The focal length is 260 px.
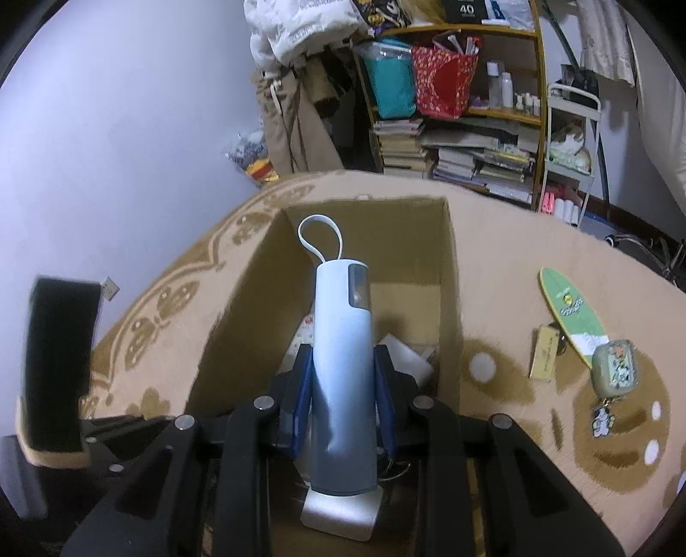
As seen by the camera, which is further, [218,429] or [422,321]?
[422,321]

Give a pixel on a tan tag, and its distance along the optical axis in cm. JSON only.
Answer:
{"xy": [543, 351], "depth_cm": 17.8}

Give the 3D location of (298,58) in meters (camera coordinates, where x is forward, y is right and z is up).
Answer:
(0.674, -0.155, 0.801)

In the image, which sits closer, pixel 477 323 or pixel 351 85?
pixel 477 323

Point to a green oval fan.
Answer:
(573,310)

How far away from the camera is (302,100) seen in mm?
882

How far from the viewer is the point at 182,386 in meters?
0.26

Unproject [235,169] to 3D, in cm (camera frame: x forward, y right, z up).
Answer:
(113.6, -52.3, 56.2)

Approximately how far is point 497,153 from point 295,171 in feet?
2.84

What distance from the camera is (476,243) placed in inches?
11.54

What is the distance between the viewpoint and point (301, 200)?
1.549 feet

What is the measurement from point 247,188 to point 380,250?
120.3cm

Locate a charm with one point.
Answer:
(602,422)

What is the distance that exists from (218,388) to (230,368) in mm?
17

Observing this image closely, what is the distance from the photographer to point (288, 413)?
7.3 cm

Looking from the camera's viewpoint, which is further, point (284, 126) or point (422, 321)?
point (284, 126)

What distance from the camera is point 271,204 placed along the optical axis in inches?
19.78

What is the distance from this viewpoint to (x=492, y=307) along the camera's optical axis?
23.3 cm

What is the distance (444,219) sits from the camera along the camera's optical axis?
7.22 inches

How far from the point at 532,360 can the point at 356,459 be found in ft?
0.65
